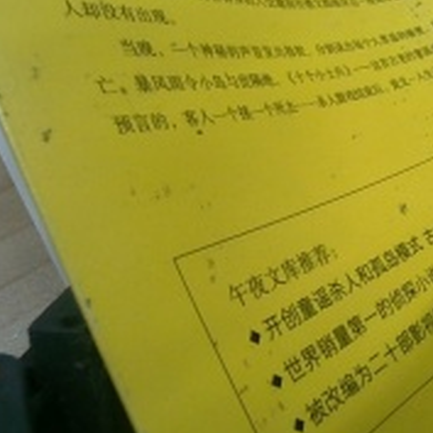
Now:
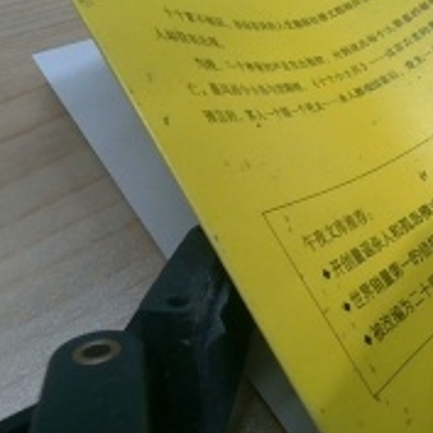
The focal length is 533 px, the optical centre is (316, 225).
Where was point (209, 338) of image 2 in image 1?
on the gripper
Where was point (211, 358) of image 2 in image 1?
on the gripper
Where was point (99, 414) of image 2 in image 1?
on the gripper
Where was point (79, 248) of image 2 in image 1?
out of view
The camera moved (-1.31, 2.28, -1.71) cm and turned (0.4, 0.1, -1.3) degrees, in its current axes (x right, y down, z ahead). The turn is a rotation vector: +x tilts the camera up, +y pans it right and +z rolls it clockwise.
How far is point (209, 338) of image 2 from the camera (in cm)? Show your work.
Match in image 1: it moves with the camera, so can't triangulate
Depth by eye: about 7.2 cm
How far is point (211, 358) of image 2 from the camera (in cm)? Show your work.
Match in image 1: it moves with the camera, so can't triangulate
Depth by eye: about 7.2 cm
